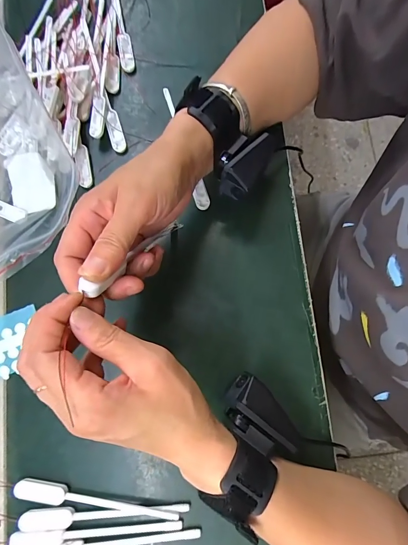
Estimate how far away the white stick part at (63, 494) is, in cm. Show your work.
Edges: (13, 487), (178, 517)
Real span: about 14.8 cm
Span in pixels = sqrt((178 - 13)^2 + (517 - 487)^2) = 168 px
Focal length: about 320 px
Depth = focal length * real span / span in pixels = 320 * 14.8 / 168 = 28.2 cm
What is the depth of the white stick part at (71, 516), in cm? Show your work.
Edges: (17, 522), (188, 511)
Real span: about 14.9 cm
Span in pixels = sqrt((188 - 17)^2 + (522 - 511)^2) = 171 px
Depth = focal length * real span / span in pixels = 320 * 14.9 / 171 = 27.9 cm
